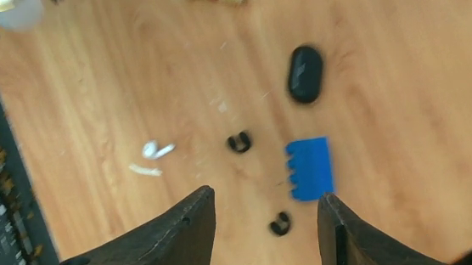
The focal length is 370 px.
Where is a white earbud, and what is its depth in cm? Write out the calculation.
Pixel: (152, 154)
Opposite edges: (143, 149), (172, 149)
Apparent size = 172 - 143 = 29 px
Real size ~ 3.1 cm
Distance = focal length * real size / apparent size = 370 * 3.1 / 29 = 39.6 cm
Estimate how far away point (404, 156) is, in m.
0.427
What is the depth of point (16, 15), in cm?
13.5
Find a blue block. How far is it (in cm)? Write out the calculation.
Pixel: (309, 162)
Opposite edges: (305, 139), (314, 199)
Apparent size = sqrt((314 - 305)**2 + (199 - 139)**2) = 61 px
Real size ~ 6.3 cm
Distance = focal length * real size / apparent size = 370 * 6.3 / 61 = 38.2 cm
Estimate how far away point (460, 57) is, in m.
0.445
